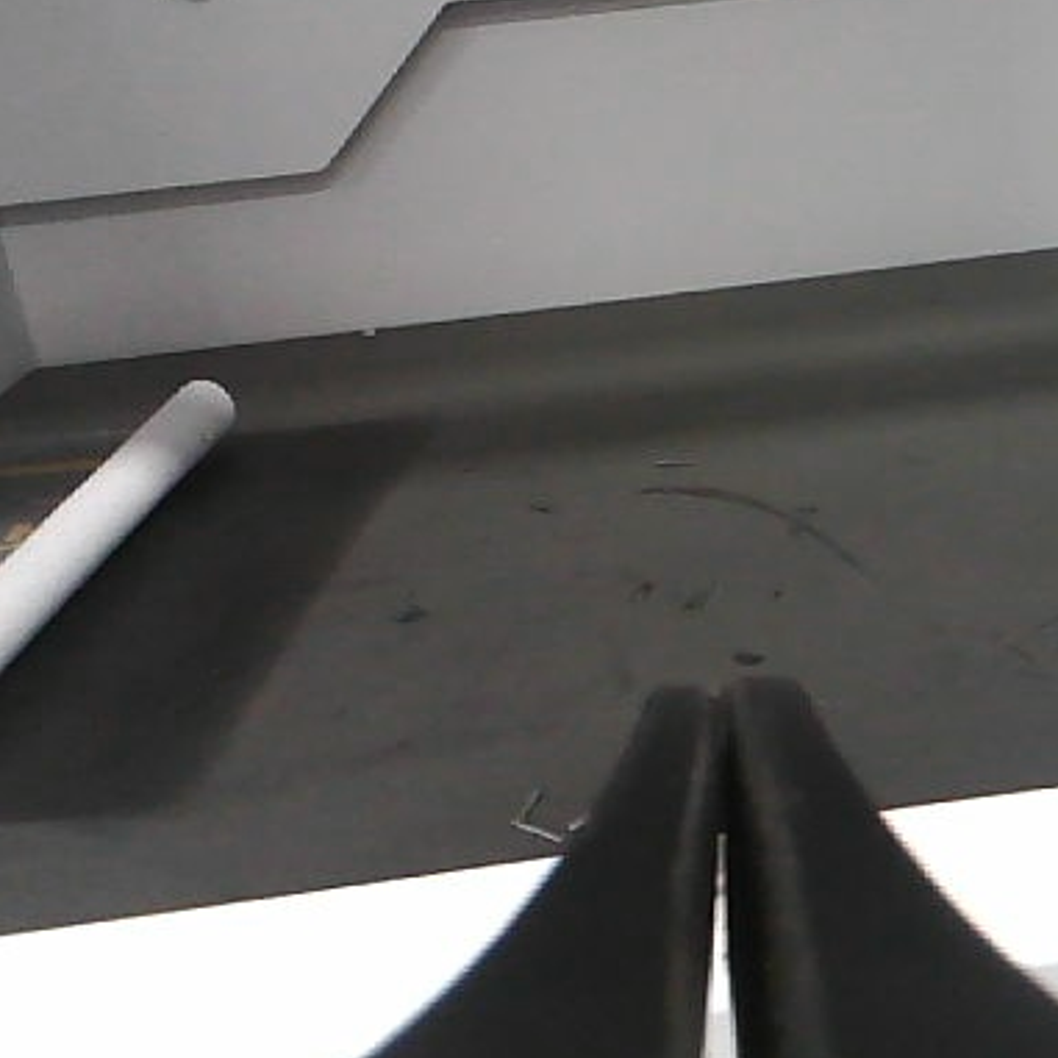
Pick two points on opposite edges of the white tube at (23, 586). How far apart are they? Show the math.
Real size ≈ 3.0 cm
Opposite edges: (1, 566), (54, 614)
Size in pixels = √((54 - 1)² + (614 - 566)²) = 72 px
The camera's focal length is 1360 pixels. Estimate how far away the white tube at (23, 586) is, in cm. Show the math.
Distance = focal length · real size / size in pixels = 1360 · 3.0 / 72 = 56.7 cm
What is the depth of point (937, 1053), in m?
0.065
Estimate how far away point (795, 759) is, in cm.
9.9
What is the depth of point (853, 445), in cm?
73.1
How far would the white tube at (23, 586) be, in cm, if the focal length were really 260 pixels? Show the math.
Distance = focal length · real size / size in pixels = 260 · 3.0 / 72 = 10.8 cm
